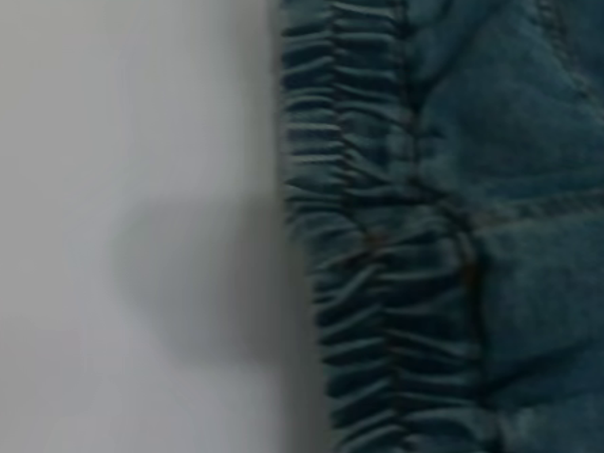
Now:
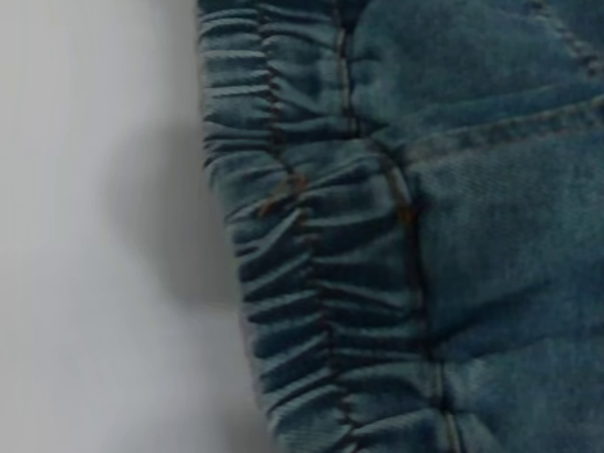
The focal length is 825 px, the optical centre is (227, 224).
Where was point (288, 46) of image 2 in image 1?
[361, 122]
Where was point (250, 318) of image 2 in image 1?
[324, 359]
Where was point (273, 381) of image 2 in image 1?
[343, 418]
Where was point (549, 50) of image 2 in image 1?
[595, 135]
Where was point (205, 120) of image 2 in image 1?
[285, 184]
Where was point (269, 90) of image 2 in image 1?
[343, 159]
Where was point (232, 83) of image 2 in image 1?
[311, 152]
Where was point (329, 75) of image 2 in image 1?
[396, 148]
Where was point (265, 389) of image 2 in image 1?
[334, 425]
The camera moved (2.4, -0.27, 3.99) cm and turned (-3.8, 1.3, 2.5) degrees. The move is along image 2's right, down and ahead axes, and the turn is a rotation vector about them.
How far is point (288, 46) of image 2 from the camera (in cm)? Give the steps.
Match in image 1: (361, 122)
Lens distortion: small
Without the rotation = (361, 122) rotated by (3.8, -1.3, -2.5) degrees = (337, 61)
Disparity in x = 337 - 288 = 49 px
Pixels from centre = 337 - 227 = 110 px
Depth = (focal length · move right - pixels from centre · move ahead) / disparity = (825 · 2.4 - 110 · 3.99) / 49 = (1980 - 438.9) / 49 = 1541.1 / 49 = 31.5 cm
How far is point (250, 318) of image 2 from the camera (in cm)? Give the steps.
Match in image 1: (324, 359)
Lens distortion: small
Without the rotation = (324, 359) rotated by (3.8, -1.3, -2.5) degrees = (309, 299)
Disparity in x = 309 - 250 = 59 px
Pixels from centre = 309 - 227 = 82 px
Depth = (focal length · move right - pixels from centre · move ahead) / disparity = (825 · 2.4 - 82 · 3.99) / 59 = (1980 - 327.18) / 59 = 1652.82 / 59 = 28.0 cm
